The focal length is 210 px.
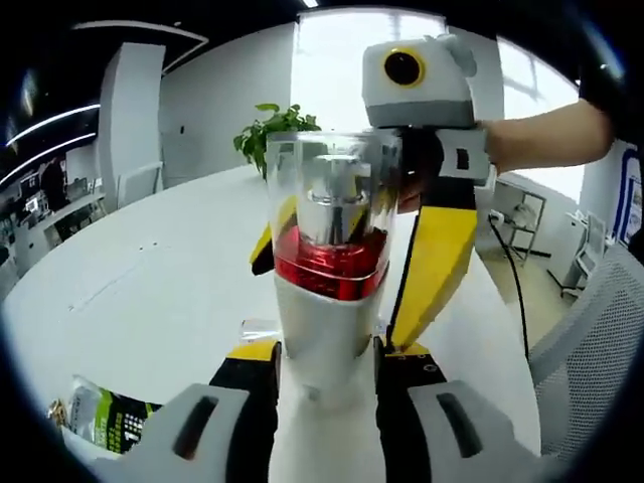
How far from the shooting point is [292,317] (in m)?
0.076

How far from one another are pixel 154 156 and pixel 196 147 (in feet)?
2.182

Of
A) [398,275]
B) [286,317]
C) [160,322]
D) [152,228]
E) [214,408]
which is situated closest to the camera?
[214,408]

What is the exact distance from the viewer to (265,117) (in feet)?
6.990

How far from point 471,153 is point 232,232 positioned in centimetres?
38.9

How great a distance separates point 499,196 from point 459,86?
7.983 feet

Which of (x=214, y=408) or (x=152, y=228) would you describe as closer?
(x=214, y=408)

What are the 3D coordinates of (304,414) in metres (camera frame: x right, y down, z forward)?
(-0.016, 0.125, 0.116)

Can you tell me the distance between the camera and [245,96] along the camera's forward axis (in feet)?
6.661

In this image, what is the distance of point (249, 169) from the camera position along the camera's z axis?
117.2 cm

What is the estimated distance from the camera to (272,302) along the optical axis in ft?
0.736

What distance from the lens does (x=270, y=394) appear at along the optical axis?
2.67 inches

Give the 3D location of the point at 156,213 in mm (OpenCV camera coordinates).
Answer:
(-512, -82, 484)

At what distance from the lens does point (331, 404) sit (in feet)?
0.409

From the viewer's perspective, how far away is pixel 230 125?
7.284 feet

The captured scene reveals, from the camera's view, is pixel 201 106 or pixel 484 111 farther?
pixel 201 106

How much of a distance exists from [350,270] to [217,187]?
840mm

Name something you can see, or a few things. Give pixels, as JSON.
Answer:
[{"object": "potted plant", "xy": [269, 133]}, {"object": "green sachet", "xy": [101, 428]}, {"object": "pump bottle", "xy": [330, 263]}, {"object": "mesh office chair", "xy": [589, 332]}, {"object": "white table", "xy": [141, 301]}]
